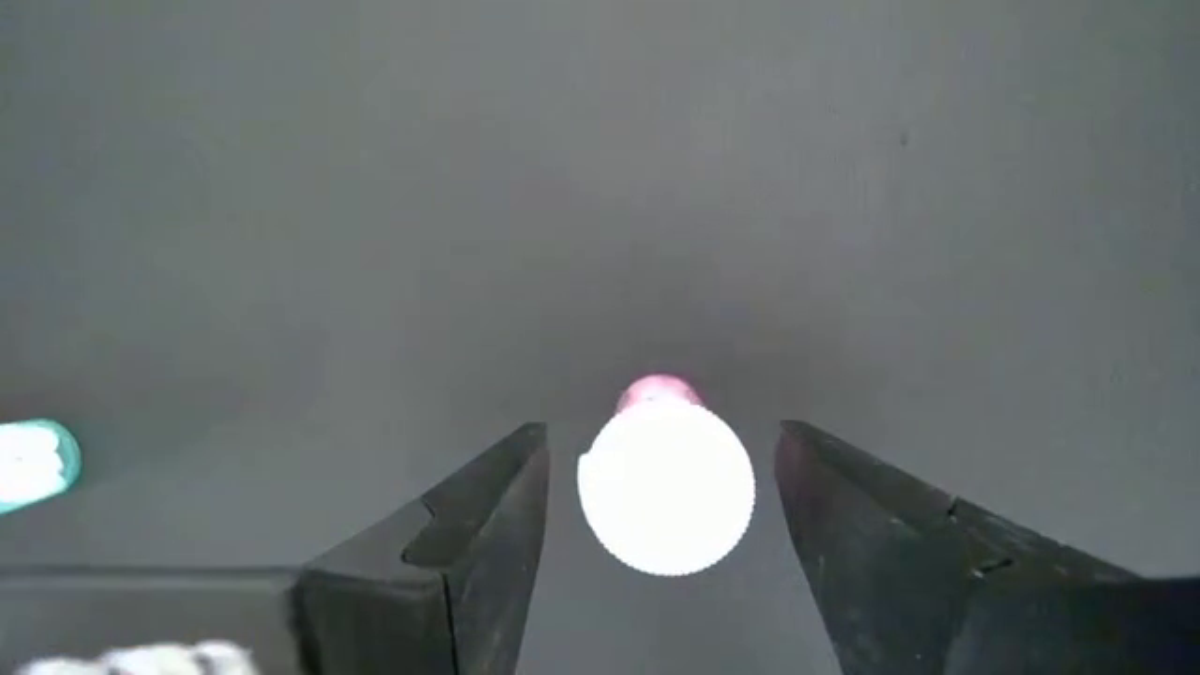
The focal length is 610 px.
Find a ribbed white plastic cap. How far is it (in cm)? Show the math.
Pixel: (666, 490)
Endpoints: (606, 424), (729, 552)
Size in the image = √((729 − 606)² + (552 − 424)²) = 178 px
Real size ≈ 2.8 cm
Depth = focal length × real size / size in the image = 610 × 2.8 / 178 = 9.6 cm
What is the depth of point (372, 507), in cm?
16.2
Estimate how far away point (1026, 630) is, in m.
0.051
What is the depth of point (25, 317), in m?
0.166
